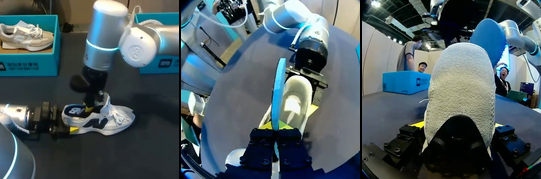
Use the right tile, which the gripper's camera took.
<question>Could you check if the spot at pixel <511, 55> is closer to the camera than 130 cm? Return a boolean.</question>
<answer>false</answer>
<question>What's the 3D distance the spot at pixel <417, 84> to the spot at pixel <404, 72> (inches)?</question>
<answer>4.8 in</answer>
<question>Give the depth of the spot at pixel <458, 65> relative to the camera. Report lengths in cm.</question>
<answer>6.7 cm</answer>
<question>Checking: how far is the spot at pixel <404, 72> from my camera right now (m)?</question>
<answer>0.407 m</answer>
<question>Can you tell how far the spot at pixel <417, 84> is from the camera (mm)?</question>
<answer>498 mm</answer>
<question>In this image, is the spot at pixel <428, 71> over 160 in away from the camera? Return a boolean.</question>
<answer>false</answer>
